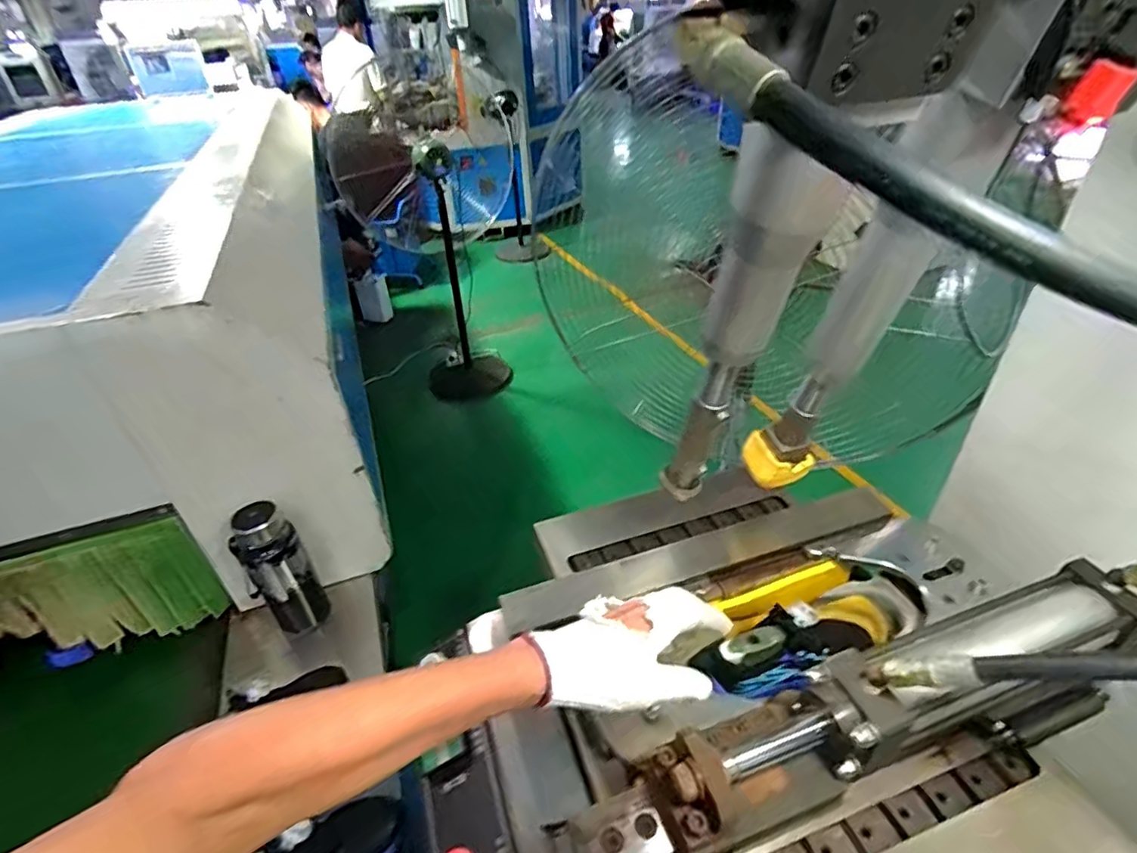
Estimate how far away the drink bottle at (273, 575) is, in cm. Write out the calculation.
Endpoints: (246, 504), (307, 632)
Actual size ≈ 22.6 cm
Size in the image = √((307 - 246)² + (632 - 504)²) = 142 px
Focal length ≈ 580 px
Distance = focal length · actual size / size in the image = 580 · 22.6 / 142 = 92.3 cm
